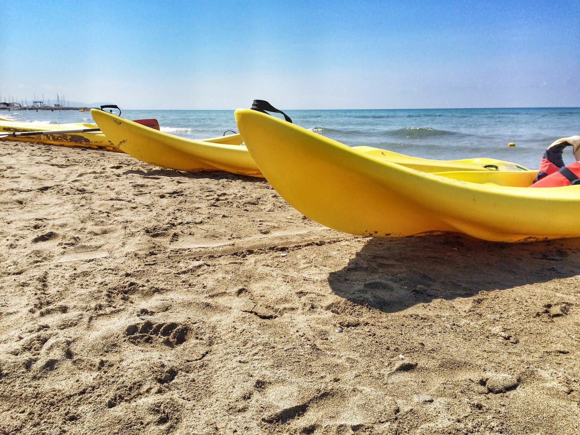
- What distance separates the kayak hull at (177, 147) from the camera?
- 3.43m
